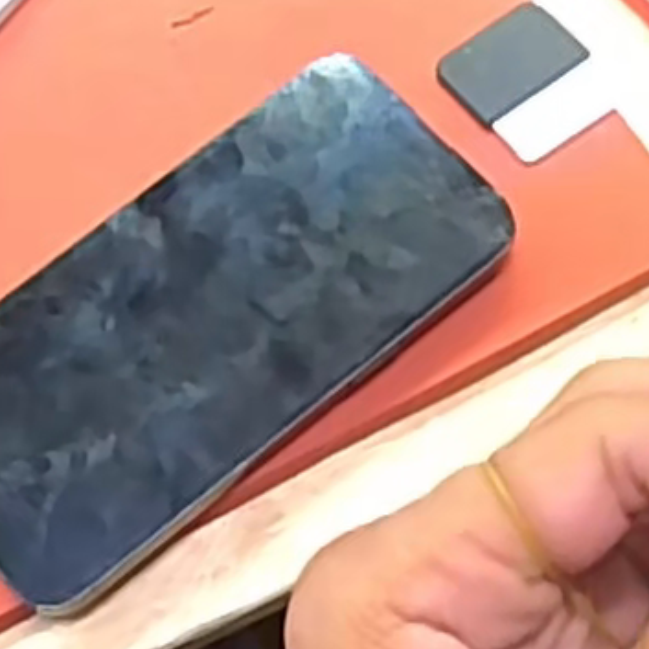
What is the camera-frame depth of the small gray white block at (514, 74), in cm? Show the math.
Edges: (486, 26), (567, 143)
Actual size across the view ≈ 4.1 cm
Size in the image = √((567 - 486)² + (143 - 26)²) = 142 px
Focal length ≈ 1240 px
Distance from the camera = focal length · actual size / size in the image = 1240 · 4.1 / 142 = 35.8 cm
